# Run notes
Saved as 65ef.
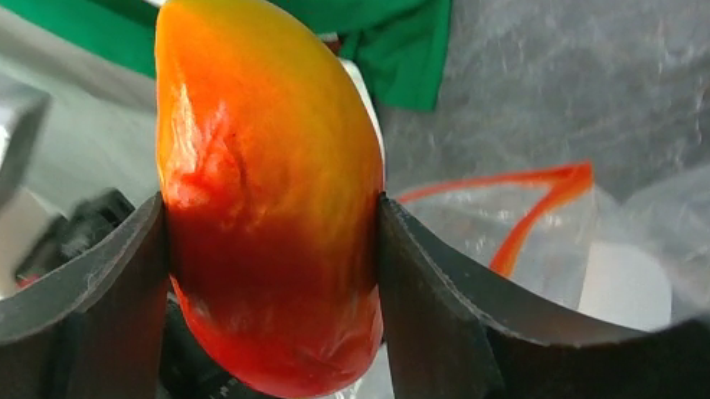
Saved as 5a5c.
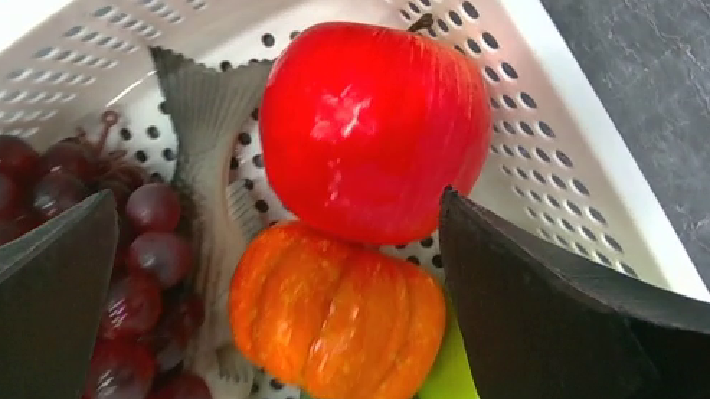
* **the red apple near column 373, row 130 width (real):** 3.0 inches
